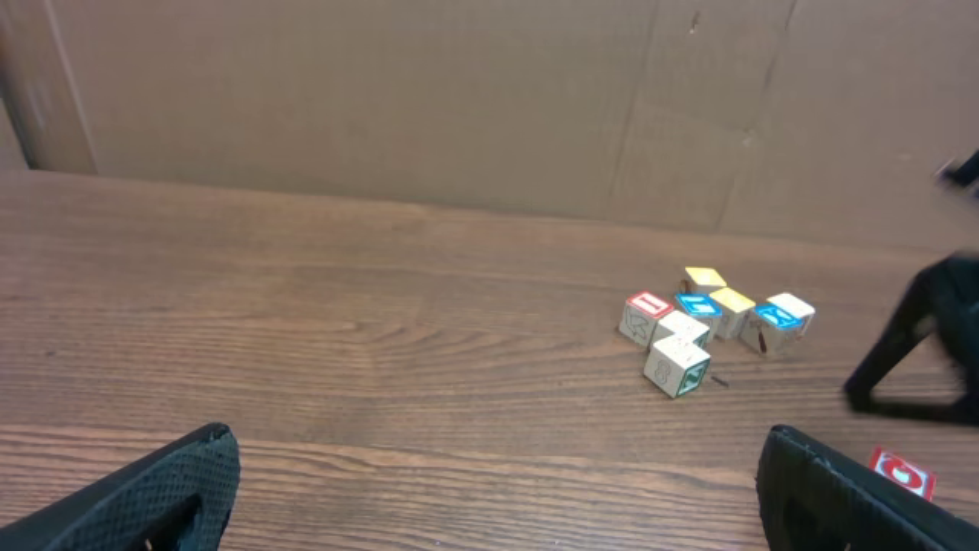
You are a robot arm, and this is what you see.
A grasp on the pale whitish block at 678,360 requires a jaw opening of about 43 mm.
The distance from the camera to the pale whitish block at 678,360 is 349 mm.
